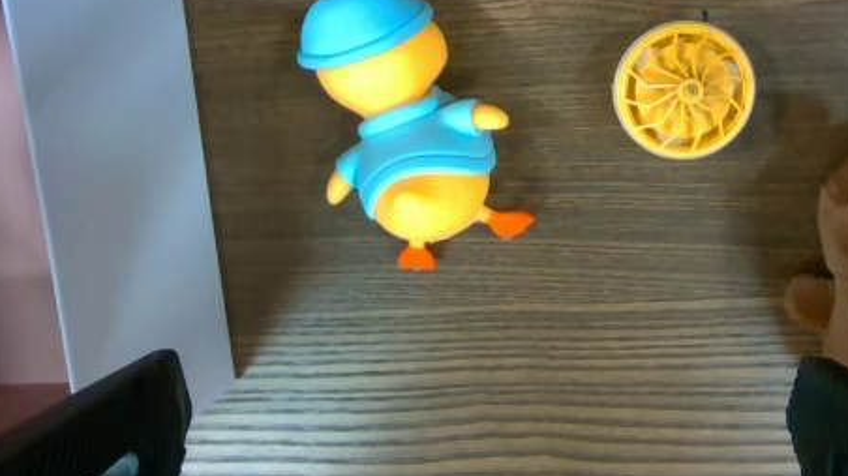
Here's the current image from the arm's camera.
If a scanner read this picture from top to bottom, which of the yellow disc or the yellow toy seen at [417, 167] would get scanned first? the yellow disc
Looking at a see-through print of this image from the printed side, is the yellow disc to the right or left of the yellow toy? right
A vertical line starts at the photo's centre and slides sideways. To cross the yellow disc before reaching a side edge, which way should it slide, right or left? right
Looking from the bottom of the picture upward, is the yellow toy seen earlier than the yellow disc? yes
